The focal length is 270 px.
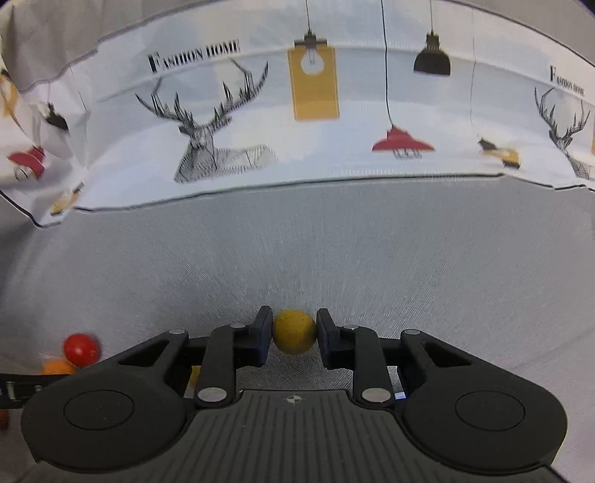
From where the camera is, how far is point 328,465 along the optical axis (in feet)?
0.124

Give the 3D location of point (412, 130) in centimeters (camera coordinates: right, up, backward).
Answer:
(15.7, 15.7, -32.0)

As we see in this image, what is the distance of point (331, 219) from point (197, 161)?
0.191m

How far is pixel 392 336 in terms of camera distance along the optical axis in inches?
7.12

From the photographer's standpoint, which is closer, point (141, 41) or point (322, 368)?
point (322, 368)

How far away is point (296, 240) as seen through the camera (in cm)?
23.7

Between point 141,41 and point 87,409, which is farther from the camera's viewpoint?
point 141,41

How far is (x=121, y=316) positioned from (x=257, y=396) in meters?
0.206

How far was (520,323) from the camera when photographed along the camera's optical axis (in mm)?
167

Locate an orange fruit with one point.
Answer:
[58,369]

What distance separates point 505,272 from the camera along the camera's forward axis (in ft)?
0.639

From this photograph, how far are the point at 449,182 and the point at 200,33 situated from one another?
0.359m

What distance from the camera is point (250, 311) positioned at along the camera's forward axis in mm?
203

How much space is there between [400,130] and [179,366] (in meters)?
0.355

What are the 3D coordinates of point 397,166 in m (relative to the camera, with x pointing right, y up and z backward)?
(0.114, 0.090, -0.281)

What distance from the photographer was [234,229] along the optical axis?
0.820 ft

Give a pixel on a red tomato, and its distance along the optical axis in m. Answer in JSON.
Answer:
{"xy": [81, 349], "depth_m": 0.163}

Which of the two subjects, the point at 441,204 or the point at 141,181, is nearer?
the point at 441,204

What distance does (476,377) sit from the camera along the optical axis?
5.6cm
